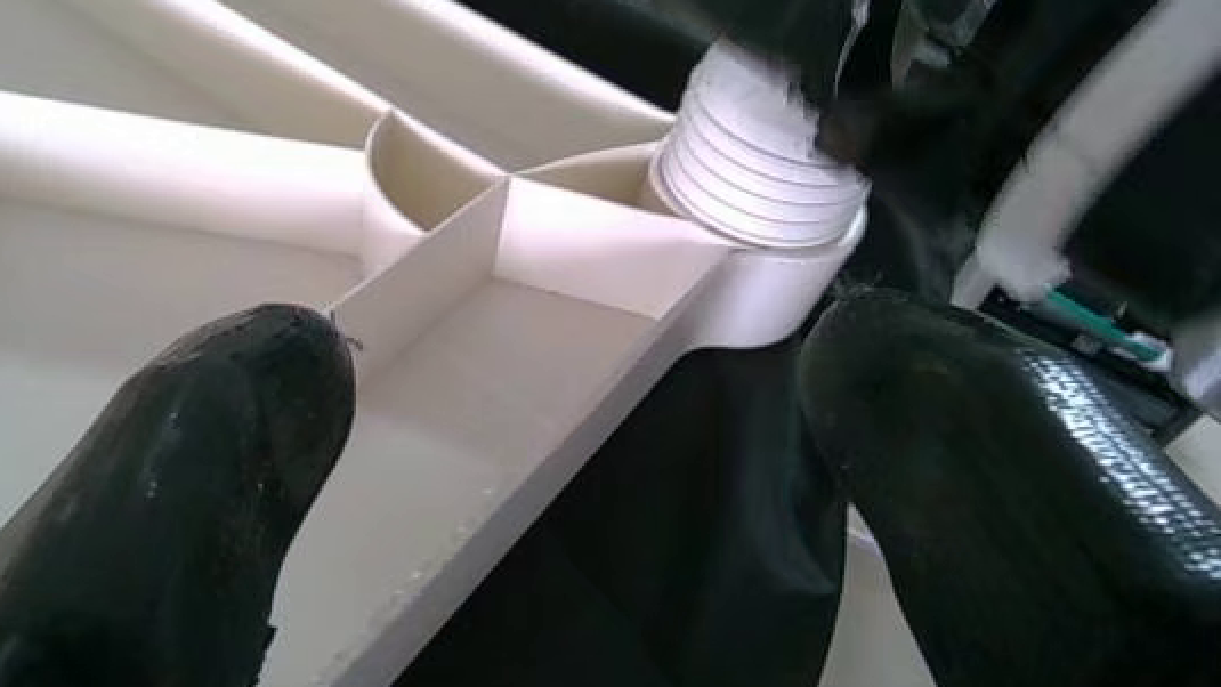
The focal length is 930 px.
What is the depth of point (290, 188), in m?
0.238
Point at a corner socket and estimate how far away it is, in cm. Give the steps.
Position in the image: (756, 174)
Edges: (676, 115), (858, 215)
Apparent span = √((858 − 676)² + (215 − 115)²) = 208 px
True span ≈ 5.4 cm
Distance from the camera = focal length × true span / apparent span = 930 × 5.4 / 208 = 24.1 cm
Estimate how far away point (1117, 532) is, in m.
0.061
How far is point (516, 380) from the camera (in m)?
0.227
